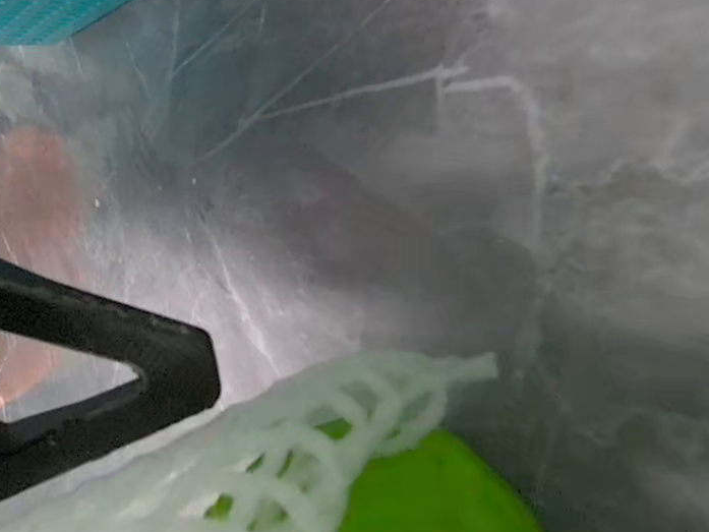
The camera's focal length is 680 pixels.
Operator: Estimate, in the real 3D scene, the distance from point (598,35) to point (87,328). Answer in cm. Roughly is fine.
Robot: roughly 11cm
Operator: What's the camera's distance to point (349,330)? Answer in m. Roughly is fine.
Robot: roughly 0.19m
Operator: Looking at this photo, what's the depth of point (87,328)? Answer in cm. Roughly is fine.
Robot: roughly 12cm
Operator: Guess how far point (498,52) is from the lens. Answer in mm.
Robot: roughly 160mm
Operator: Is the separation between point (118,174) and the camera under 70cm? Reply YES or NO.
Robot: YES
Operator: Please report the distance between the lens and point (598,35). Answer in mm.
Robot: roughly 142mm
